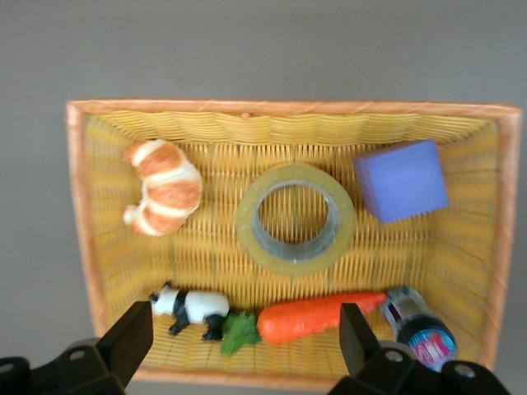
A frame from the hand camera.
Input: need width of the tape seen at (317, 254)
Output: Close to 11 cm.
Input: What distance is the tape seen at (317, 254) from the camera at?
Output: Roughly 32 cm.
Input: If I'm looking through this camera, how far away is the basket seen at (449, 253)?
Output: Estimated at 33 cm.
